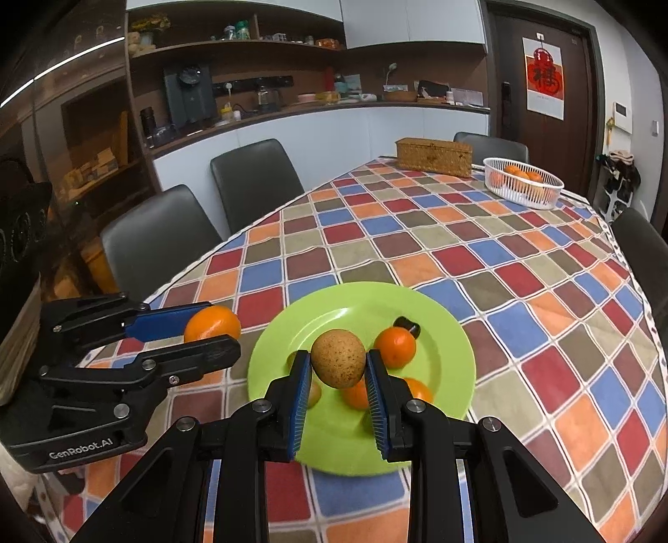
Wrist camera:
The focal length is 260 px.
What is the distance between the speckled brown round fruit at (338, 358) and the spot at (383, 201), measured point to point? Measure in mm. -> Best guess: 528 mm.
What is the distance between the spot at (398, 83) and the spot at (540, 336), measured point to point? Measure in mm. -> Best guess: 2140 mm.
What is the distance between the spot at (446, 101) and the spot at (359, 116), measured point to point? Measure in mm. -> Best guess: 663 mm.
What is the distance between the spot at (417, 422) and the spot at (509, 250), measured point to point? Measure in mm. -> Best guess: 425 mm.
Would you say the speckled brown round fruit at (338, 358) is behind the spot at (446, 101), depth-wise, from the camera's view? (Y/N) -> N.
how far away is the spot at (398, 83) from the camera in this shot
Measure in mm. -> That's 1532 mm.
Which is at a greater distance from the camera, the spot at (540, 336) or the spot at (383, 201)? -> I'd go with the spot at (383, 201).
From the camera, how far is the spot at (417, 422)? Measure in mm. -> Close to 69 mm.
